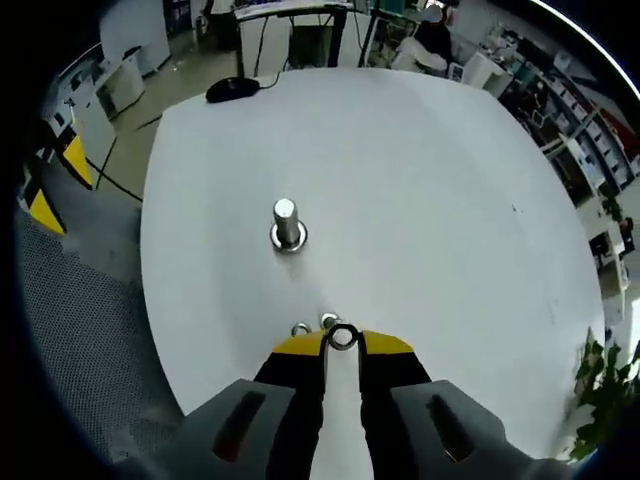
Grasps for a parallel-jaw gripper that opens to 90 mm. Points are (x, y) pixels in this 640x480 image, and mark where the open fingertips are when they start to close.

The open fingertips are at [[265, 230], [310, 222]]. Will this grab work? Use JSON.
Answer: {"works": true}

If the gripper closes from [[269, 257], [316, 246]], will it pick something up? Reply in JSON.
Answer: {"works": false, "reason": "misses"}

